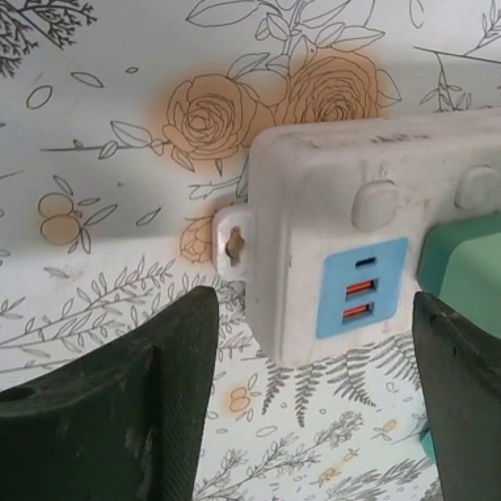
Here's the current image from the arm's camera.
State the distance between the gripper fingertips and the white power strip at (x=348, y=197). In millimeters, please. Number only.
31
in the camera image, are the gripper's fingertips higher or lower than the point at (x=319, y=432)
higher
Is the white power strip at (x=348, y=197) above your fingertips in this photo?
yes
